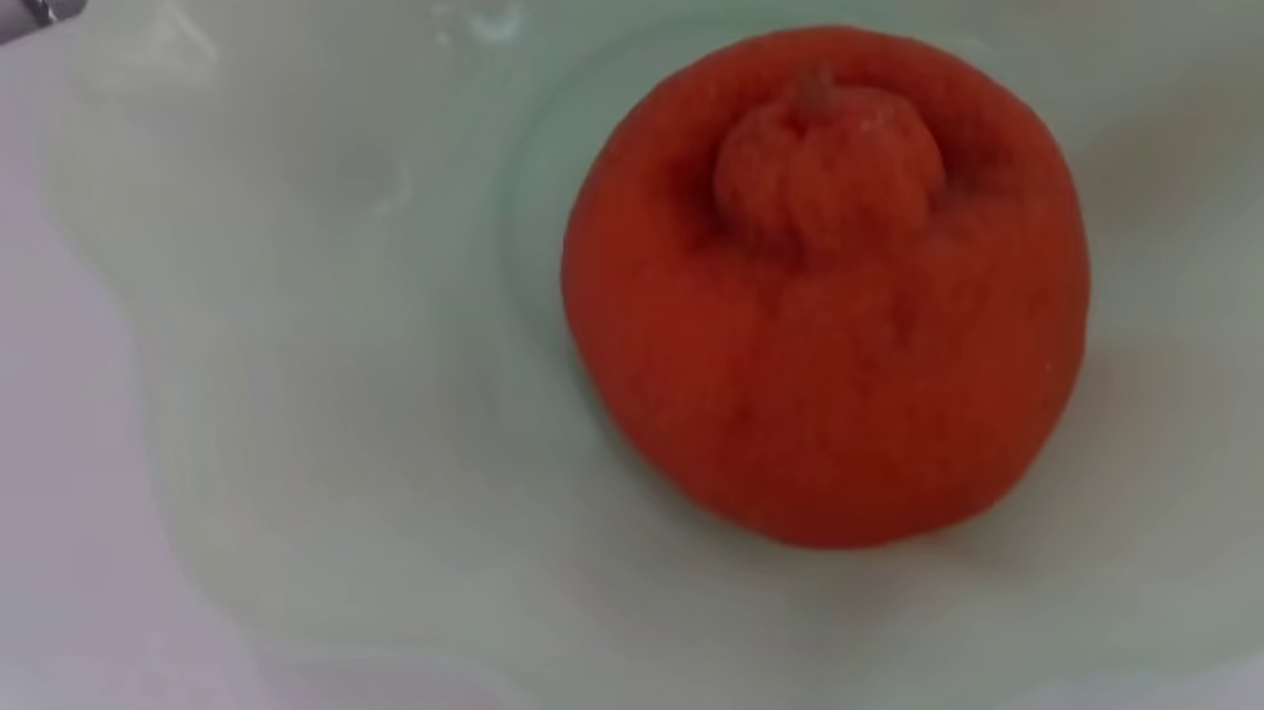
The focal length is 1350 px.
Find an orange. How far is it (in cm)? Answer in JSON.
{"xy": [828, 282], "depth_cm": 19.0}
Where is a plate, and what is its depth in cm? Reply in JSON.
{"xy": [267, 198], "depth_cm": 23.9}
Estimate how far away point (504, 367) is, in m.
0.242
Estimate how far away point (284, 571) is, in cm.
19.8
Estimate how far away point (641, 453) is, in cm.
21.4
